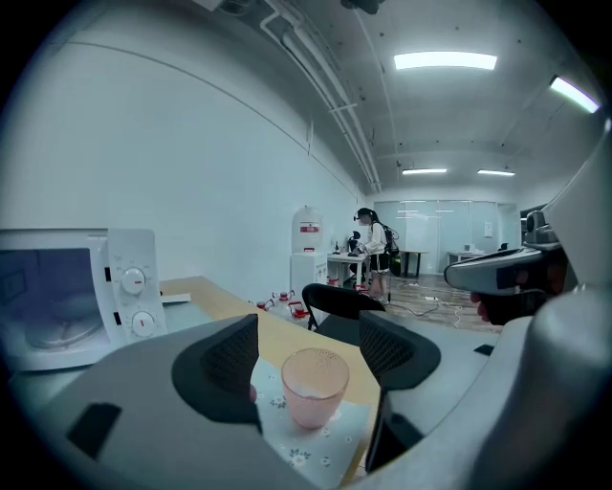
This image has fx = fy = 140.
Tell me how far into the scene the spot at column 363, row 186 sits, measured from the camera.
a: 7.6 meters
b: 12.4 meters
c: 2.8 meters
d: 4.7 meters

d

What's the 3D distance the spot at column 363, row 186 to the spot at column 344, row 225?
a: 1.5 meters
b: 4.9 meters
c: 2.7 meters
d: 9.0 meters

c

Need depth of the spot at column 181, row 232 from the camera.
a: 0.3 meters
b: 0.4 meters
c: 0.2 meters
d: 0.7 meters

d

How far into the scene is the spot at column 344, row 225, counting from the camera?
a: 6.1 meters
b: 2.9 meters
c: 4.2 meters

b

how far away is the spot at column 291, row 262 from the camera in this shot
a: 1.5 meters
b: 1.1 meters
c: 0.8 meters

a

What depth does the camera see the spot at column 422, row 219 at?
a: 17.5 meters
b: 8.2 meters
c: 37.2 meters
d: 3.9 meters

d

